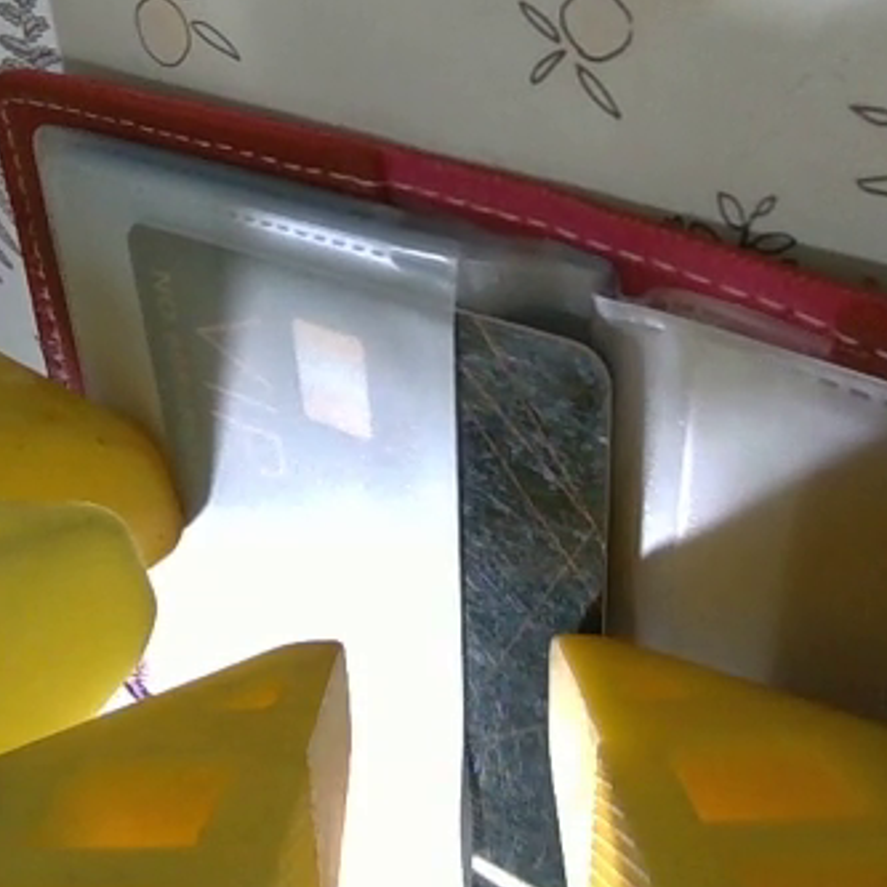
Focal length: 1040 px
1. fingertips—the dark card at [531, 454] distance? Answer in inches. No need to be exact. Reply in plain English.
The dark card at [531, 454] lies roughly 1 in from the fingertips.
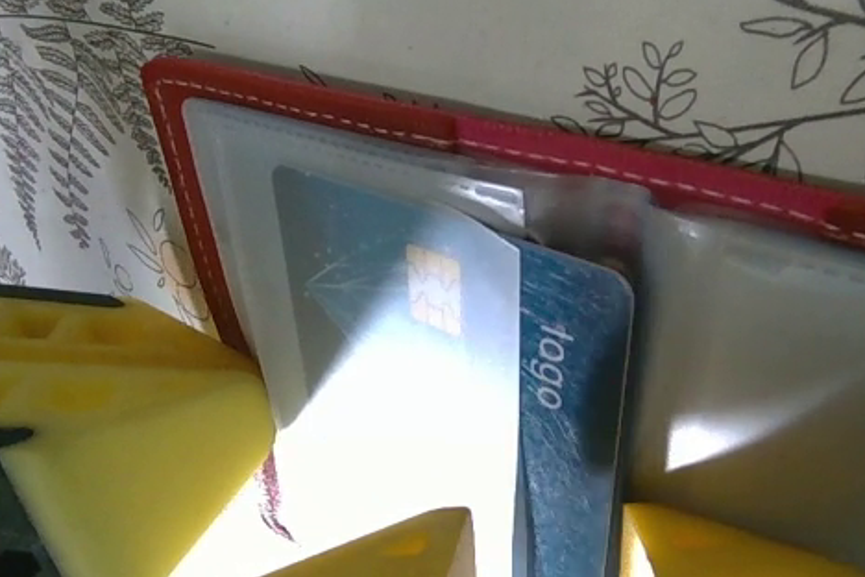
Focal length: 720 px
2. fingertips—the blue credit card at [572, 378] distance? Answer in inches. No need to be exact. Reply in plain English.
The blue credit card at [572, 378] lies roughly 1 in from the fingertips.
